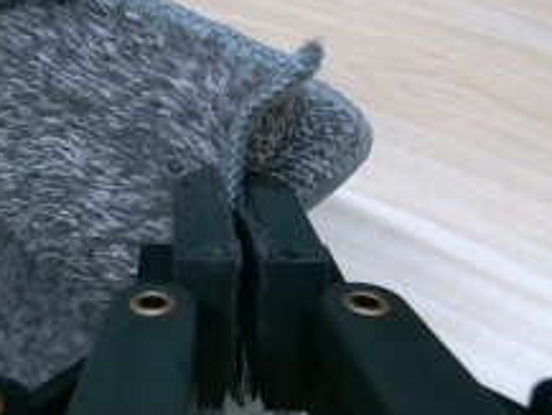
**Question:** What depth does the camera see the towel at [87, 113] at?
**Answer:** Close to 13.6 centimeters.

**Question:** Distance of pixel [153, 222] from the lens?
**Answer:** I'd say 12.4 centimeters.

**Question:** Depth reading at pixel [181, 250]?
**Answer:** It's 7.8 centimeters away.

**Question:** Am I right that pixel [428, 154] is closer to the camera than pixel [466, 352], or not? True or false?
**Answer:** false

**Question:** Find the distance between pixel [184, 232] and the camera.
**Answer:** Roughly 8.2 centimeters.

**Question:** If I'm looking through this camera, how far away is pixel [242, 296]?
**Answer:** Pixel [242, 296] sits about 8.7 centimeters away.

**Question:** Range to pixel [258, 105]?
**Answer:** That's 10.0 centimeters.

